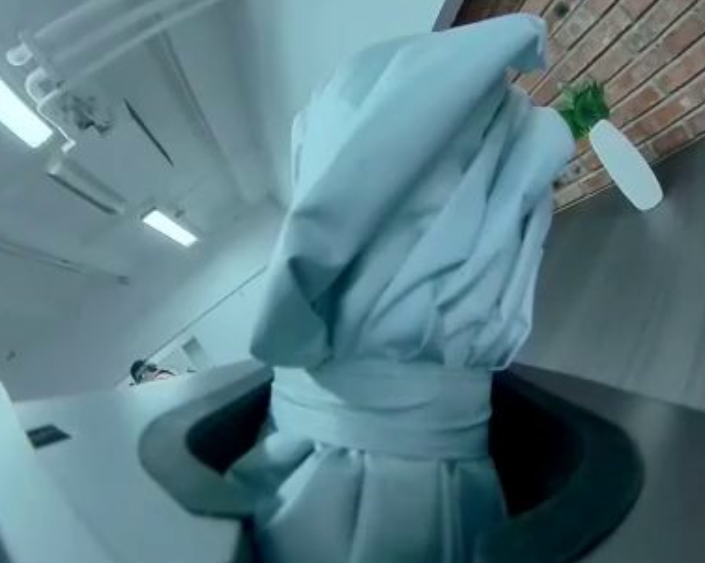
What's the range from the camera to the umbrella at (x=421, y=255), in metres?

0.082

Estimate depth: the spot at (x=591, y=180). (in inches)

25.0

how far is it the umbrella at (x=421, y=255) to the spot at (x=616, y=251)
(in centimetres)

59.3

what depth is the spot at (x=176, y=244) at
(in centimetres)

442.7

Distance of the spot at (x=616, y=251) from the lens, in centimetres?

41.6

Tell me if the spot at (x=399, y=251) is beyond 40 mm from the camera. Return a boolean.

True

